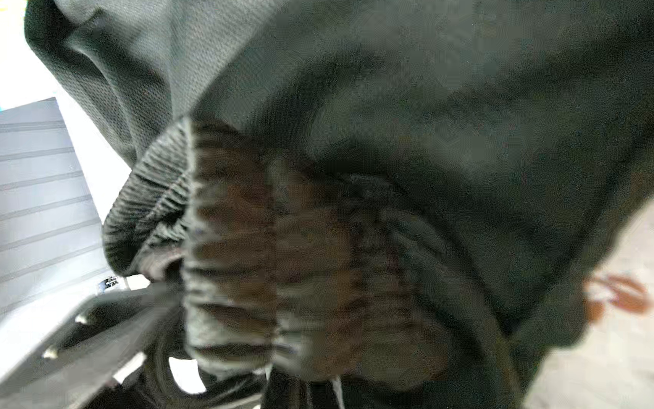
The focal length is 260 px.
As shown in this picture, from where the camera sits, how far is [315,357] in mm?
63

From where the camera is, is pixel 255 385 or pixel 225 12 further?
pixel 255 385

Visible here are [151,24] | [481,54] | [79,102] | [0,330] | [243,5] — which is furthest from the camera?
[0,330]

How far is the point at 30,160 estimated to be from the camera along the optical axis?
47.5 cm

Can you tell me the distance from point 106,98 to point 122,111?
0.011m

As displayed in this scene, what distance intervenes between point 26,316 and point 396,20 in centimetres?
76.5

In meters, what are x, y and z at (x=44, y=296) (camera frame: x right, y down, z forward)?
(-0.579, 0.176, 0.472)

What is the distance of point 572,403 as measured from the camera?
7.6 centimetres

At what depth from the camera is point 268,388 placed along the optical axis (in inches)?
2.59

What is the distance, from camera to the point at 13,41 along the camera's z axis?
7.48 inches

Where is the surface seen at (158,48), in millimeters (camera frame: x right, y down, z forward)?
(-79, -68, 113)

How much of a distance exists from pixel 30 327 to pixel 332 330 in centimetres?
73.4

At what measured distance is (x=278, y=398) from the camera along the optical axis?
0.205 ft

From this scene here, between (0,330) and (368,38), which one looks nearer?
(368,38)

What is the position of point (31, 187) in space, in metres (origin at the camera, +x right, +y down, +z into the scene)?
(-0.611, -0.033, 0.472)

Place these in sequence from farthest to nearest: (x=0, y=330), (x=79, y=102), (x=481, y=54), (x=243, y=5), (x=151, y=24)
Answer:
1. (x=0, y=330)
2. (x=79, y=102)
3. (x=151, y=24)
4. (x=243, y=5)
5. (x=481, y=54)

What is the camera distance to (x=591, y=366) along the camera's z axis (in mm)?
70

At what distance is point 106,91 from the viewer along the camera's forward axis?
0.435 feet

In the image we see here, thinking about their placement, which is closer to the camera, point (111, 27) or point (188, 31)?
point (188, 31)

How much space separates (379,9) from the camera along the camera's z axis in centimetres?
5.7

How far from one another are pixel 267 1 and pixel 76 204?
0.707 meters

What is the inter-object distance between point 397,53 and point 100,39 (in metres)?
0.161

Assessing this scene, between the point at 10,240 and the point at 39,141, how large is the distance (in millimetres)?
196
